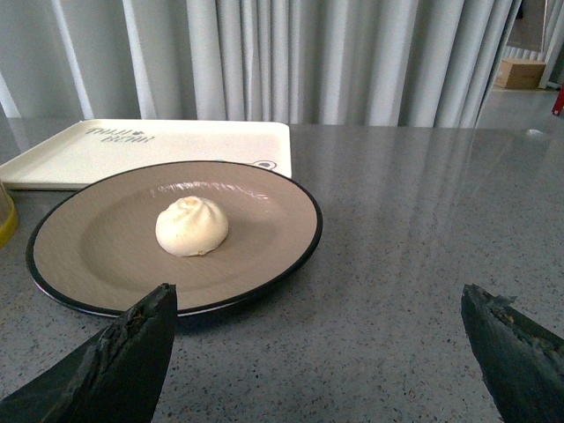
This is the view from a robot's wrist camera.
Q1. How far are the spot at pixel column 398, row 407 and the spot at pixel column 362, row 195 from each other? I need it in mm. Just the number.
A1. 275

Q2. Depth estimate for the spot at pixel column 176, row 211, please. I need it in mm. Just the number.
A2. 274

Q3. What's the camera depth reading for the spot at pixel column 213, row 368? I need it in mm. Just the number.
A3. 221

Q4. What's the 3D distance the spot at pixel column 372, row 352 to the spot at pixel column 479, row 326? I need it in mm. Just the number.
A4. 156

